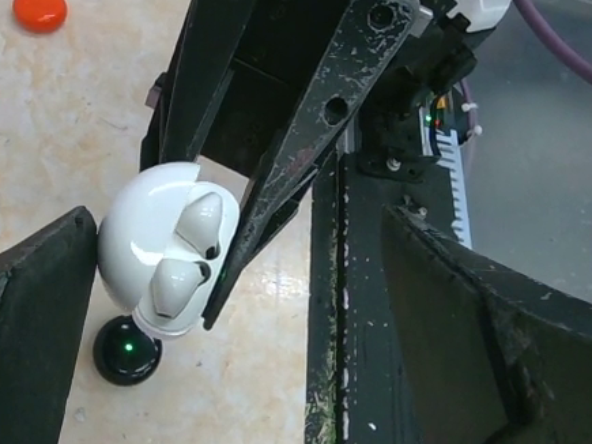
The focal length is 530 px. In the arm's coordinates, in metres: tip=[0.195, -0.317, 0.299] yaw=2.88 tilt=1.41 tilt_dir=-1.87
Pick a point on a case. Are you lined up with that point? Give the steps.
Case: at (142, 262)
Spot straight below the gripper: (231, 241)
Gap right in the image ≈ -0.026 m
Gap up in the image ≈ -0.013 m
Image right, in the arm's axes = (cos(yaw), sin(yaw)) = (cos(2.88), sin(2.88)) = (-0.966, 0.259)
Image up, in the arm's axes = (-sin(yaw), cos(yaw)) = (-0.259, -0.966)
Move = gap right · image right + gap up · image up = -0.026 · (-0.966, 0.259) + (-0.013) · (-0.259, -0.966) = (0.028, 0.006) m
New position = tip + move = (0.195, -0.317) + (0.028, 0.006) = (0.223, -0.311) m
Length of the move = √(0.028² + 0.006²) = 0.029 m
Lined up (within 0.02 m)? 0.029 ≥ 0.02, so no
